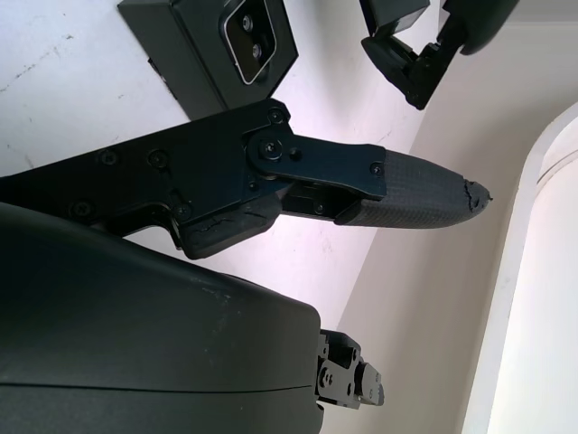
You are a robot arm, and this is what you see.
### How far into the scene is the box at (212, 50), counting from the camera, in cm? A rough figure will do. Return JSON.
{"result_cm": 18}

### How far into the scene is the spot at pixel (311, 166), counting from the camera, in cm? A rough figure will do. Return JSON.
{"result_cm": 9}

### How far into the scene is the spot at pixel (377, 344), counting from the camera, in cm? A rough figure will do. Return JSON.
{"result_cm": 69}

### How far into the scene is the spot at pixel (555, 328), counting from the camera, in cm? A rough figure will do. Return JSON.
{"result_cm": 66}

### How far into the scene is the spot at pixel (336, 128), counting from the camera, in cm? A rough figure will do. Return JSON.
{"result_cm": 44}

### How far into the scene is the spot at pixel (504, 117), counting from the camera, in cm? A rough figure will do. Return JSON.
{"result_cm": 87}

